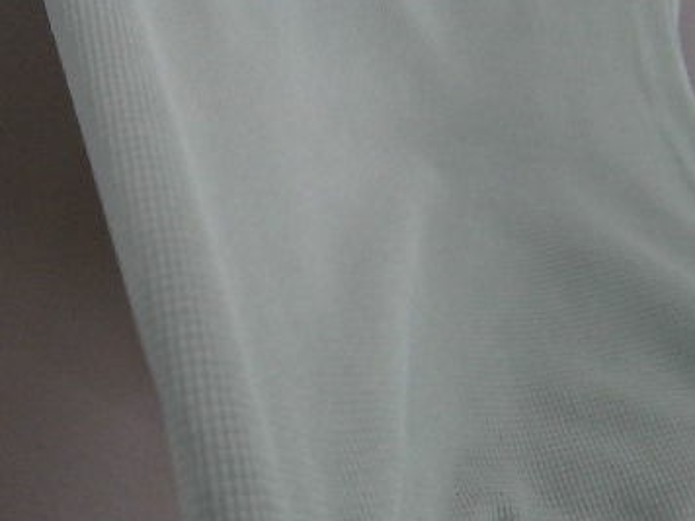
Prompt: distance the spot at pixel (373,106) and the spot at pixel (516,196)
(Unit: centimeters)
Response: Estimated: 7.6 cm.

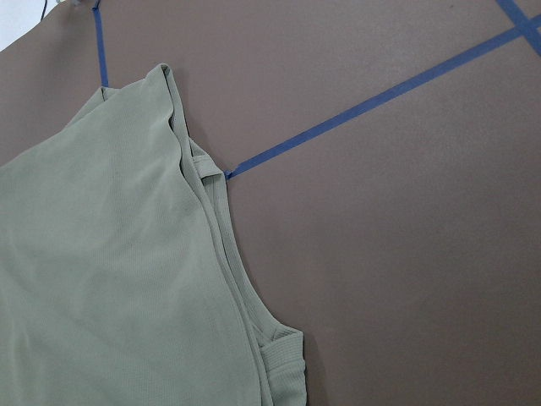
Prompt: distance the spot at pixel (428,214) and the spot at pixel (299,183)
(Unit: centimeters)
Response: Estimated: 10.6 cm.

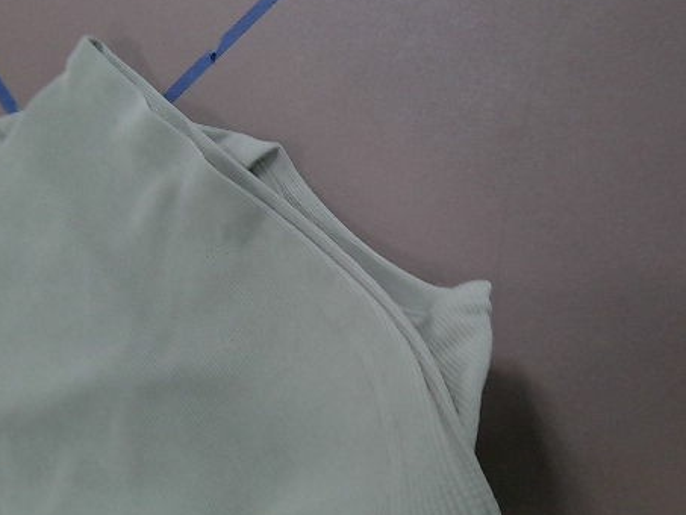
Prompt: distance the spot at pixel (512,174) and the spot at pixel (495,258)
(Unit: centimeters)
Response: Estimated: 4.3 cm.

